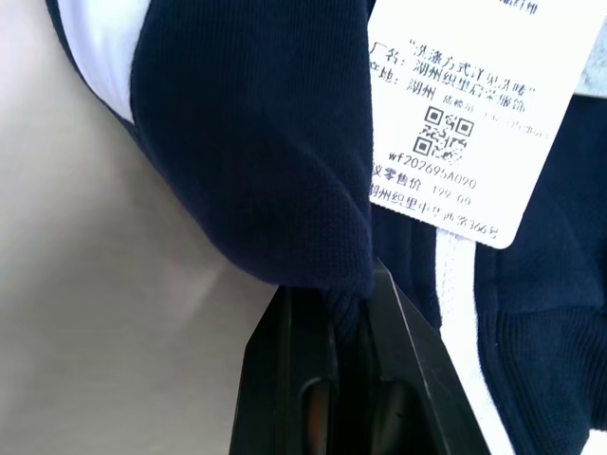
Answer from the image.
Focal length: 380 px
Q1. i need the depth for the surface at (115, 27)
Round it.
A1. 8 cm

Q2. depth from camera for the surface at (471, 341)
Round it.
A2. 10 cm

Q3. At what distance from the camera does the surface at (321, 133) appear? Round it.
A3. 8 cm

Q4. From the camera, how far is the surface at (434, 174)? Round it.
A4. 9 cm

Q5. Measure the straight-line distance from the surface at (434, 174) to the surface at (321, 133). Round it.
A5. 3 cm

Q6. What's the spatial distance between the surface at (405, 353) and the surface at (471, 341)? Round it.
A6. 4 cm

